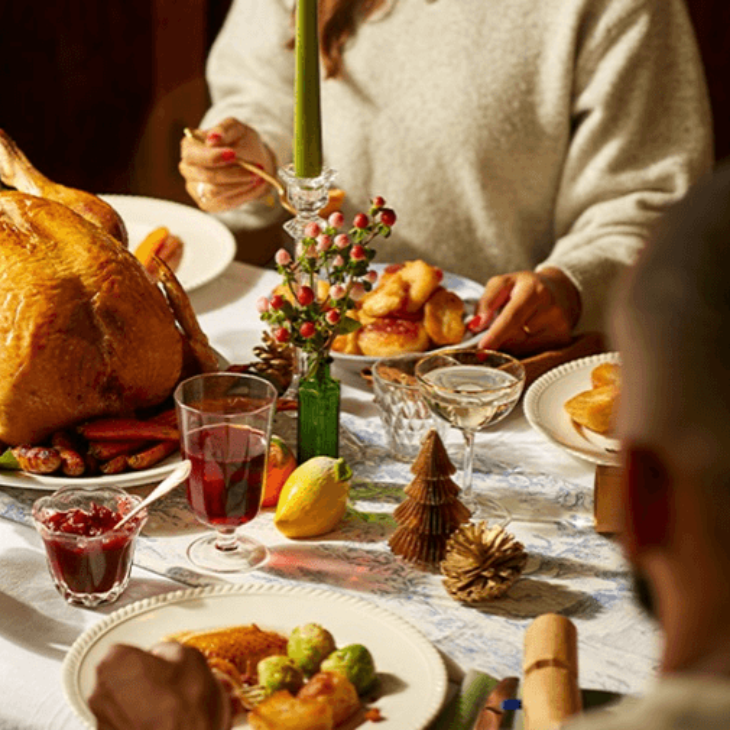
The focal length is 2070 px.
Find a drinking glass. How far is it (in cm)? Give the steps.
Position in the image: (226, 463)
Opposite edges: (224, 373), (227, 571)
Span in pixels = √((227 - 224)² + (571 - 373)²) = 198 px
True span ≈ 17.0 cm
Depth = focal length × true span / span in pixels = 2070 × 17.0 / 198 = 177.7 cm
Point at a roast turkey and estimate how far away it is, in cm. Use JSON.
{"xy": [22, 318], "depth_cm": 190.9}
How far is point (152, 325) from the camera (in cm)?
194.2
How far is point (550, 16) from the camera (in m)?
2.588
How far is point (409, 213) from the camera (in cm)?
275.1
